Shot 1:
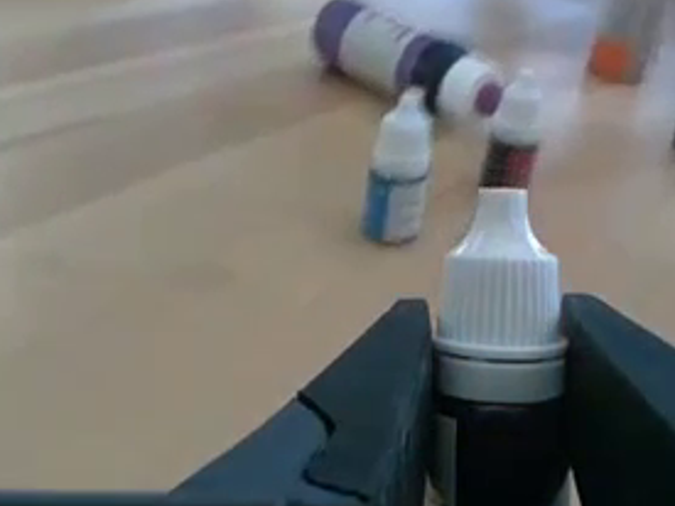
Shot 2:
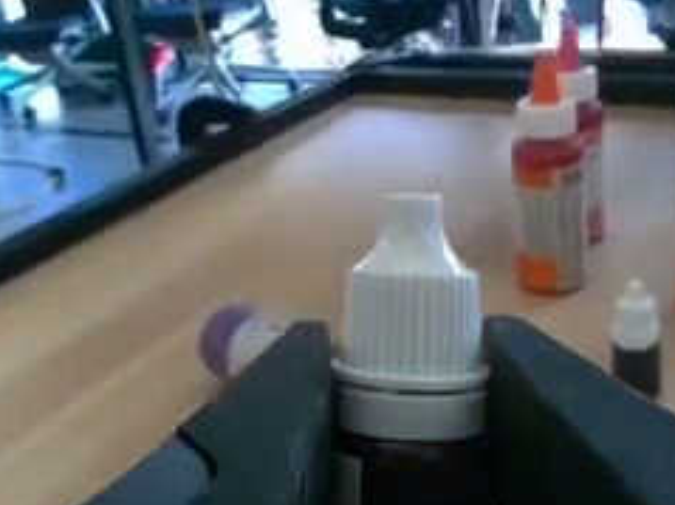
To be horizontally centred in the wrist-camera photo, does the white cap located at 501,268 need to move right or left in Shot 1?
left
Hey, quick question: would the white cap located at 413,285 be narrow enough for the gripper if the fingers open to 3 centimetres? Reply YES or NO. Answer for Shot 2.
YES
